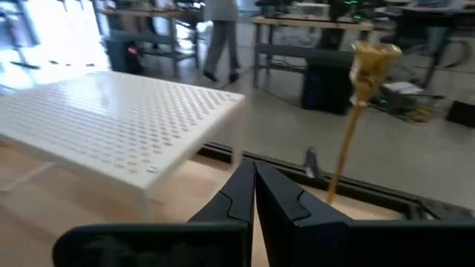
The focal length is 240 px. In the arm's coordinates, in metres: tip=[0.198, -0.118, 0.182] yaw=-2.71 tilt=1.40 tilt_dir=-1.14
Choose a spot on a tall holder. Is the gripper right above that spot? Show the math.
Tall holder: pixel (375, 55)
Going straight down, the gripper lands at: (257, 255)
Offset right in the image ≈ 0.089 m
Offset up in the image ≈ 0.090 m
Image right, in the arm's axes = (cos(yaw), sin(yaw)) = (cos(-2.71), sin(-2.71)) = (-0.908, -0.418)
Image up, in the arm's axes = (-sin(yaw), cos(yaw)) = (0.418, -0.908)
Move = offset right · image right + offset up · image up = 0.089 · (-0.908, -0.418) + 0.090 · (0.418, -0.908) = (-0.043, -0.119) m
Goal = tip + move = (0.198, -0.118) + (-0.043, -0.119) = (0.155, -0.237) m
Length of the move = √((-0.043)² + (-0.119)²) = 0.127 m
Lined up (within 0.02 m)? 0.127 ≥ 0.02, so no
